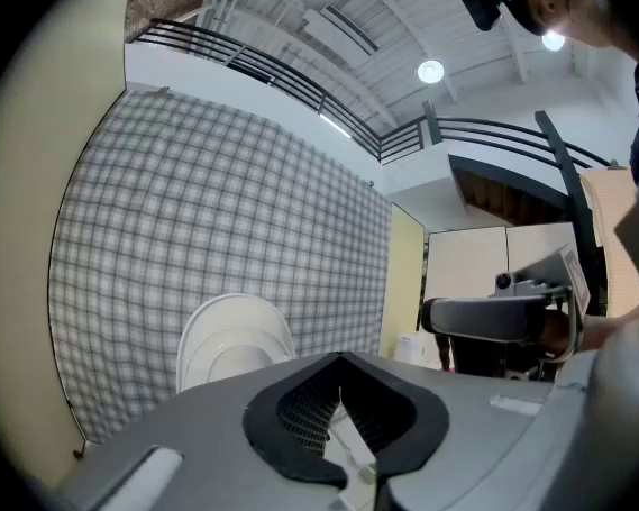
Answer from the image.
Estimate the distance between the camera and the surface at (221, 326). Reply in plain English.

In this image, the depth of the surface at (221, 326) is roughly 39.9 cm.

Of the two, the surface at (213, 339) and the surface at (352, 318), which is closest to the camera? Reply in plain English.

Of the surface at (213, 339) and the surface at (352, 318), nearest the camera position is the surface at (213, 339).

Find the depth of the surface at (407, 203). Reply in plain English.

The distance between the camera and the surface at (407, 203) comes out to 219.8 cm.

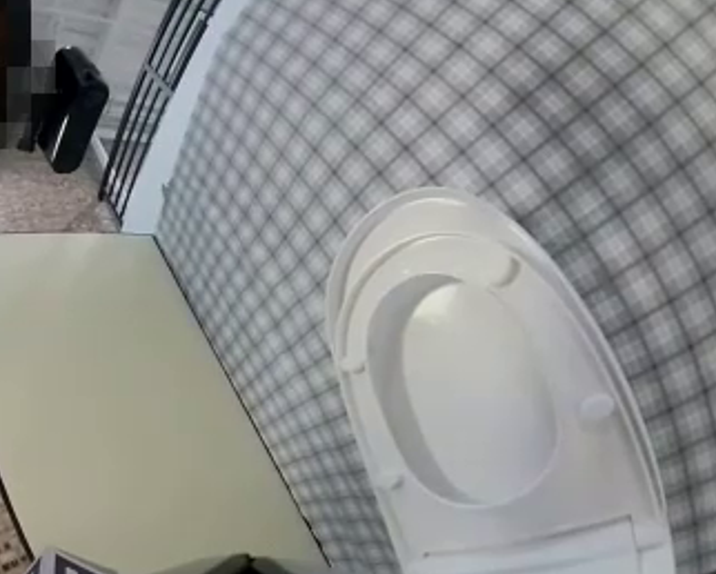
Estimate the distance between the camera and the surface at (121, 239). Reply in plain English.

In this image, the depth of the surface at (121, 239) is roughly 119.4 cm.

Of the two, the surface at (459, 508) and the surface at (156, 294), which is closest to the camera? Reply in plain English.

Of the surface at (459, 508) and the surface at (156, 294), nearest the camera position is the surface at (459, 508).

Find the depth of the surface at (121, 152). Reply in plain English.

The distance between the camera and the surface at (121, 152) comes out to 273.8 cm.

